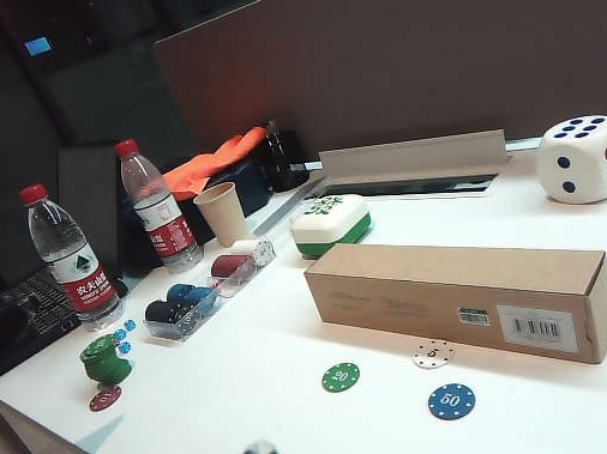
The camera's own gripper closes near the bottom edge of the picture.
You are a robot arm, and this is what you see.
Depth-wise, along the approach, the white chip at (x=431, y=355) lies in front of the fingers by thirty-two centimetres.
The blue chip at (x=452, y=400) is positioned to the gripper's right.
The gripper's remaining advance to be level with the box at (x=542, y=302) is twenty-nine centimetres.
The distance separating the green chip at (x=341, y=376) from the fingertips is forty-four centimetres.
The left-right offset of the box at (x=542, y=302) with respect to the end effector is nineteen centimetres right.
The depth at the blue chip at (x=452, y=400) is forty-five centimetres.
